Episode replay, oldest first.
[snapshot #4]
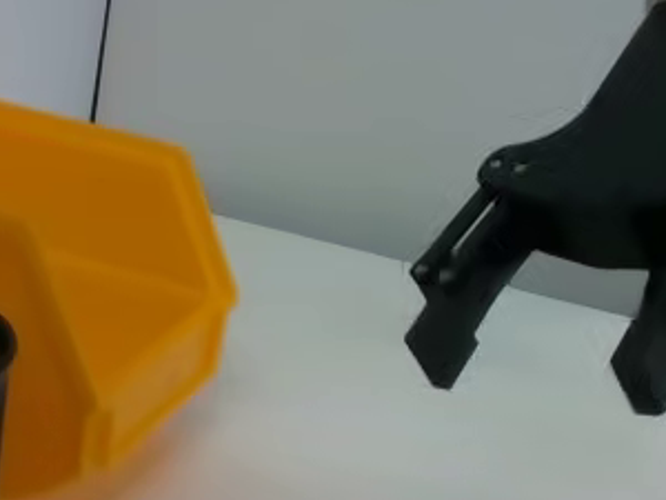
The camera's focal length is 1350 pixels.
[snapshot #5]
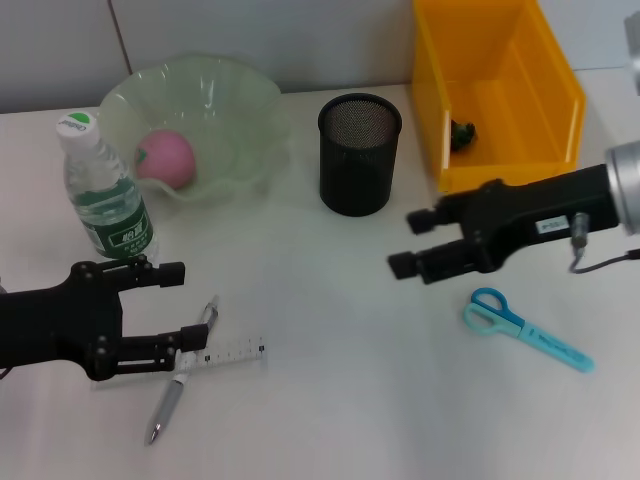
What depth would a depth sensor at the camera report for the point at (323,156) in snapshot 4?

The point at (323,156) in snapshot 4 sits about 93.3 centimetres away.

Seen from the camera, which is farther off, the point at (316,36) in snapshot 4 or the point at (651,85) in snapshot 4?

The more distant is the point at (316,36) in snapshot 4.

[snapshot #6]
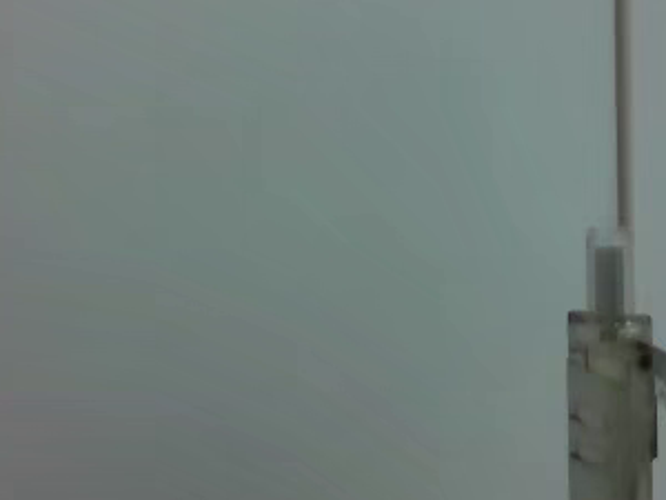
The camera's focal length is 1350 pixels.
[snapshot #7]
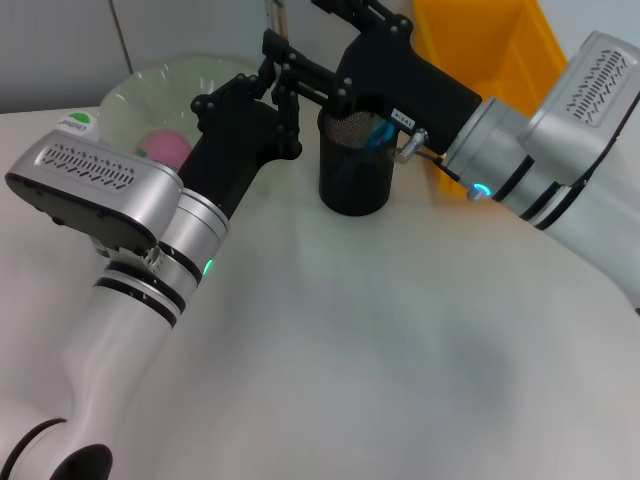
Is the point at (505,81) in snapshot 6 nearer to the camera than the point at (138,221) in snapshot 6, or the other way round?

The point at (138,221) in snapshot 6 is the nearer one.

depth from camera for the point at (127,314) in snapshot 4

59.2 centimetres or so.

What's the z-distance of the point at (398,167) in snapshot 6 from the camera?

About 45.1 centimetres from the camera.

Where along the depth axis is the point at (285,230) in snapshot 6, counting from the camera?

Depth: 42.8 centimetres.

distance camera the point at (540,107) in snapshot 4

89.0 centimetres.

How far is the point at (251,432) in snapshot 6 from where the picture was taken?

It's about 41.2 centimetres away.

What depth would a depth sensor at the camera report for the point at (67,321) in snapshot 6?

It's 39.2 centimetres away.

